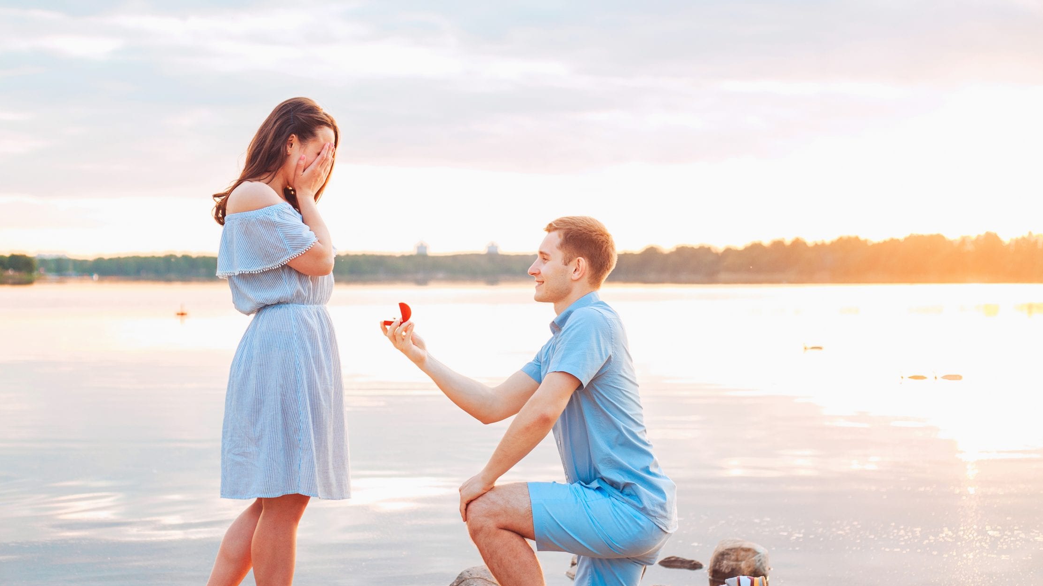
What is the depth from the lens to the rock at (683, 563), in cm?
685.5
